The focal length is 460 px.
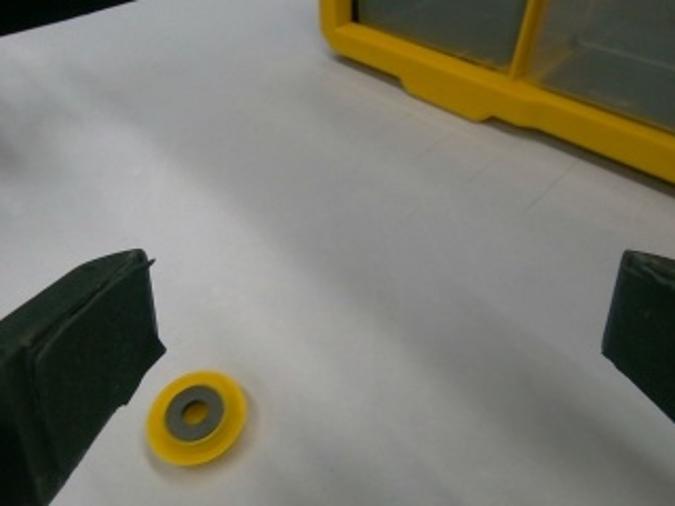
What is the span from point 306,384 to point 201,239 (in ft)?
0.28

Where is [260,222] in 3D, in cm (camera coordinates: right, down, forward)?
(-3.4, -1.4, 20.5)

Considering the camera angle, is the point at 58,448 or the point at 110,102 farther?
the point at 110,102

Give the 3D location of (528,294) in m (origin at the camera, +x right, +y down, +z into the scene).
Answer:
(0.073, 0.016, 0.174)

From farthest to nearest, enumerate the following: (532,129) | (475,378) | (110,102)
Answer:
(110,102)
(532,129)
(475,378)

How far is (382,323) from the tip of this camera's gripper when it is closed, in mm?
57

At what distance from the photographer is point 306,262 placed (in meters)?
0.19

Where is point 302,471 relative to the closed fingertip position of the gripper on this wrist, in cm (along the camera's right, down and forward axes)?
(-2.0, 5.4, 1.9)

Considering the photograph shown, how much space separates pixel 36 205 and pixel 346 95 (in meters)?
0.18

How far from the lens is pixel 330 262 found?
18.7 centimetres

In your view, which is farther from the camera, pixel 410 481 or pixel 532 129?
pixel 532 129

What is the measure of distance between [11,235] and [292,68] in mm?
193

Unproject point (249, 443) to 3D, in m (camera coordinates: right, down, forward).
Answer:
(-0.026, 0.057, 0.137)

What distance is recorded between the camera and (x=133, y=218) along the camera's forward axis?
20.9cm

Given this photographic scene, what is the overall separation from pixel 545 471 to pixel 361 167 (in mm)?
153

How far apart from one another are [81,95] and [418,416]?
28.3cm

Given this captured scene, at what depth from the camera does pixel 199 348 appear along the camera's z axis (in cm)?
16.1

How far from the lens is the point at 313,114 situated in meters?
0.27

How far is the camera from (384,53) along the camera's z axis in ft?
0.89

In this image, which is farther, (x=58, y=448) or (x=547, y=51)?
(x=547, y=51)

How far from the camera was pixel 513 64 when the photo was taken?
0.752 ft

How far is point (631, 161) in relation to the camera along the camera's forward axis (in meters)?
0.21

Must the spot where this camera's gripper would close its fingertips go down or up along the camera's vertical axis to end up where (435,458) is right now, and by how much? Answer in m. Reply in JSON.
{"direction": "down", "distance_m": 0.052}

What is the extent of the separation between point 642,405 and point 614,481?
28mm

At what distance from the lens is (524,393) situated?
14.7cm

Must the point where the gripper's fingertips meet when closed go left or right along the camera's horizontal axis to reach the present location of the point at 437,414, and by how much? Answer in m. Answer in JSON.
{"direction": "right", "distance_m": 0.022}

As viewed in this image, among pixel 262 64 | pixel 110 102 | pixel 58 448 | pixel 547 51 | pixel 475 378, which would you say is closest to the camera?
pixel 58 448
